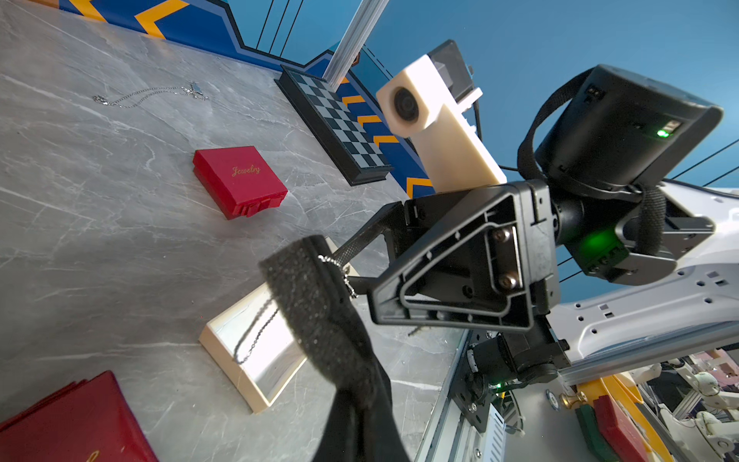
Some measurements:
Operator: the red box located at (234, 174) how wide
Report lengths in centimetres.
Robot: about 8.6 centimetres
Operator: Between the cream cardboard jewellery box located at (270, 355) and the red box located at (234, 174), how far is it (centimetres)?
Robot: about 20.8 centimetres
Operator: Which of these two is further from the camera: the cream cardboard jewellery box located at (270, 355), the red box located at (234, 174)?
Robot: the red box
